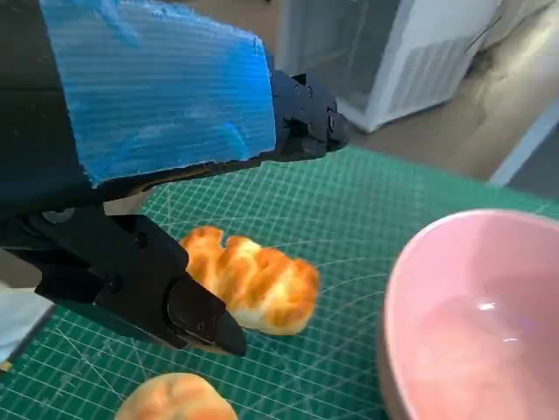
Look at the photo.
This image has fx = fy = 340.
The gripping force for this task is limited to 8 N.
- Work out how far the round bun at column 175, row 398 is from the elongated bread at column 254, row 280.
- ~88 mm
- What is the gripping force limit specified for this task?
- 8 N
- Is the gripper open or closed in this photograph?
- The gripper is open, with a visible gap between its fingers.
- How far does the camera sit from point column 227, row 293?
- ~236 mm
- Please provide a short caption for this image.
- Robotic gripper above bread beside a pink bowl
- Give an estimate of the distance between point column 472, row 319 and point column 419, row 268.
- ~75 mm
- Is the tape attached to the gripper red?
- No, the tape attached to the gripper is blue.
